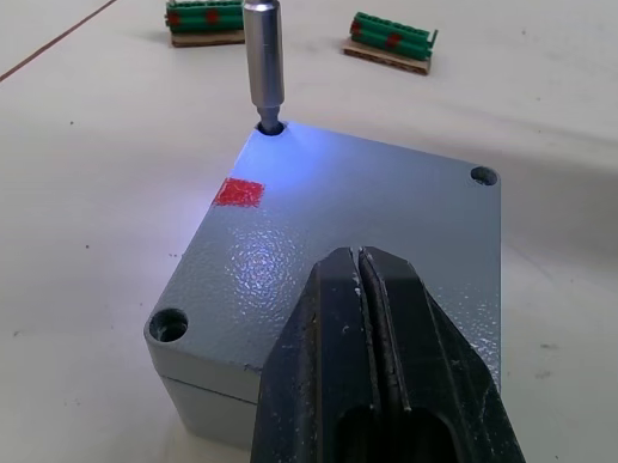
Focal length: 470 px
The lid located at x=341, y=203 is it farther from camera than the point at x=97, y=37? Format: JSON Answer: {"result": false}
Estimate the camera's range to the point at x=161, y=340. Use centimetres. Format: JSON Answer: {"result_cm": 9.9}
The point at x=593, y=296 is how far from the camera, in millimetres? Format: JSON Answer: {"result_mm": 178}
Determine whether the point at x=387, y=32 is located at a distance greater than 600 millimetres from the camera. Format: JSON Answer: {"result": false}
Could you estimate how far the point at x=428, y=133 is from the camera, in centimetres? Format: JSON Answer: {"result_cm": 23.3}
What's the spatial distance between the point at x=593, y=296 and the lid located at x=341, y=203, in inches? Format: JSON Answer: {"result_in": 4.7}
